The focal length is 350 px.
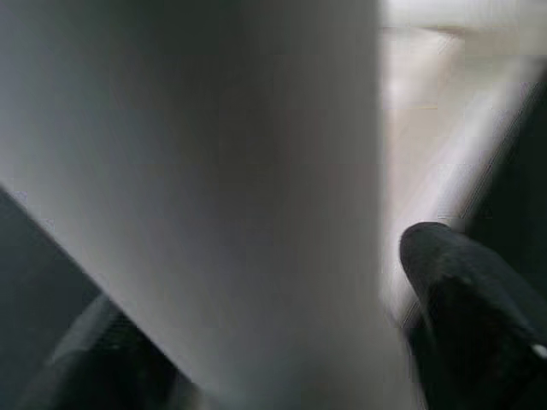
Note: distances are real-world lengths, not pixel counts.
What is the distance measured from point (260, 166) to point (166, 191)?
1.1 centimetres

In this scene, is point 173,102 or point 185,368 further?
point 185,368

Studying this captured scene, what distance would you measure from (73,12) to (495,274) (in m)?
0.071

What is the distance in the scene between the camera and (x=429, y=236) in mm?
83

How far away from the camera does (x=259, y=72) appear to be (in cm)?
3.4

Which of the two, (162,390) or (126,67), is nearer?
(126,67)

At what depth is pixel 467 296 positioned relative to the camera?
0.062 m

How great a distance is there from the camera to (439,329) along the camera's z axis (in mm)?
71

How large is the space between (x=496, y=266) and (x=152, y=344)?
0.213 ft

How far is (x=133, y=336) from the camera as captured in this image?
6.1 cm

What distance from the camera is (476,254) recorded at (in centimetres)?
6.7

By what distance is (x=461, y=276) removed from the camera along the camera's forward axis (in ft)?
0.208

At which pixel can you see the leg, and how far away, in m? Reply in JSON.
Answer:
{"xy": [213, 172], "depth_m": 0.037}

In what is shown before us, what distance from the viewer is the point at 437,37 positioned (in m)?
0.233

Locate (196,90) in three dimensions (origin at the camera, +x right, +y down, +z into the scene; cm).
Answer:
(-0.7, -1.0, 3.3)

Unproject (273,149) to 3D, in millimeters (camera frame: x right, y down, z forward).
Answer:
(0, -6, 37)

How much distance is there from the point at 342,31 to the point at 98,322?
62 millimetres

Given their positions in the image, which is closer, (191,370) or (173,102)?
(173,102)
